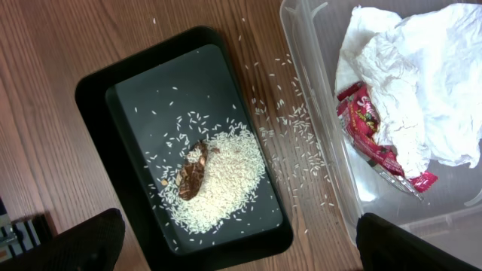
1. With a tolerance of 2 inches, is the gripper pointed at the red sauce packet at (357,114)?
No.
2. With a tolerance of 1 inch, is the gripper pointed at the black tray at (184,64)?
No.
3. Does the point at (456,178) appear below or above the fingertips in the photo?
Above.
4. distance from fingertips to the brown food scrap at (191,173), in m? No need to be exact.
0.21 meters.
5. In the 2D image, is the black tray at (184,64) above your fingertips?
Yes.
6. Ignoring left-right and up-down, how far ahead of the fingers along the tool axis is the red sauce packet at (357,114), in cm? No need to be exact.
18 centimeters.
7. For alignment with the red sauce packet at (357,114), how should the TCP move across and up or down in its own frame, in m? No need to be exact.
0.12 meters to the right, 0.02 meters down.
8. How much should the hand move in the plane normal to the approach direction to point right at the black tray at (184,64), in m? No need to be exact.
0.07 meters to the left, 0.02 meters up.
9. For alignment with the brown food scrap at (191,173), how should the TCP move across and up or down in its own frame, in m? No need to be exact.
0.06 meters to the left, 0.10 meters down.
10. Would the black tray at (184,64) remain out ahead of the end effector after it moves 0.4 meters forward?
No.
